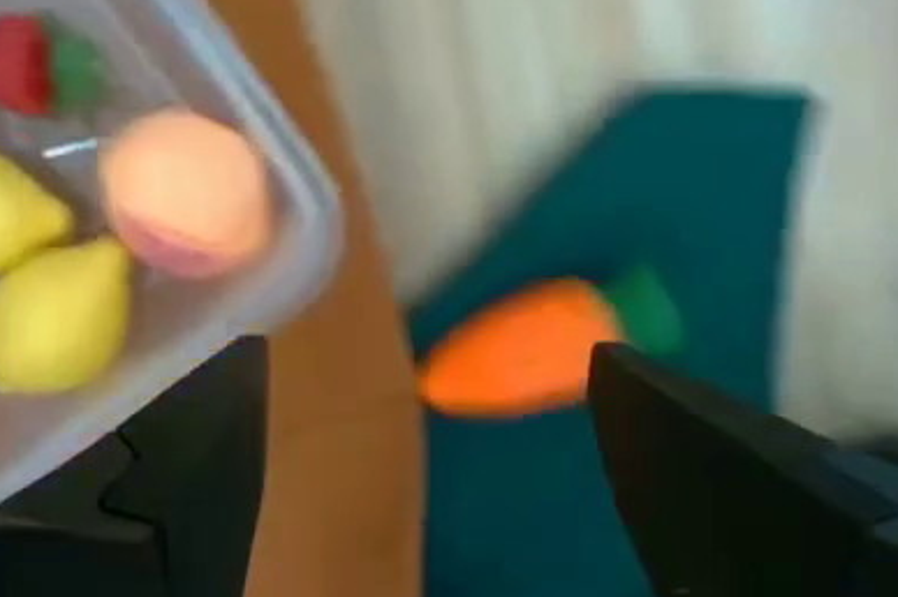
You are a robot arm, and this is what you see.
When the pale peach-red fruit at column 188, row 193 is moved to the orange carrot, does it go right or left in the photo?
right
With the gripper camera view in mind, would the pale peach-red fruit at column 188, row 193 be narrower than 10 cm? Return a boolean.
true
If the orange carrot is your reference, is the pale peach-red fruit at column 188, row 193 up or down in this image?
up
